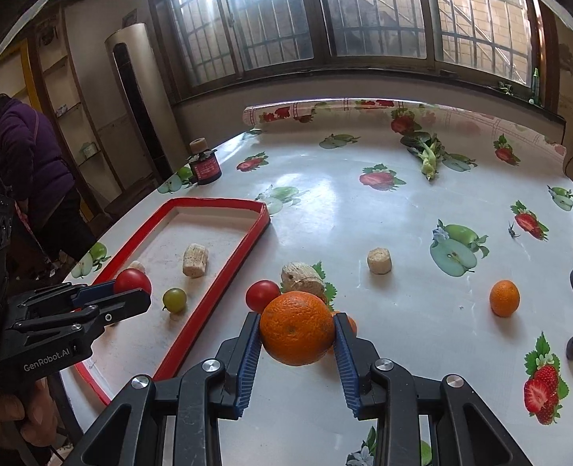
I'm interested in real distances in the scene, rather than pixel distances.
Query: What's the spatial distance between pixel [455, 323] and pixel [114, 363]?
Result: 366 millimetres
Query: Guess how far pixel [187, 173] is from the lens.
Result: 514 millimetres
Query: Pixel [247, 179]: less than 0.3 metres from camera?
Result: no
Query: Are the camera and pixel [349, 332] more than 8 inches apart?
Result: no
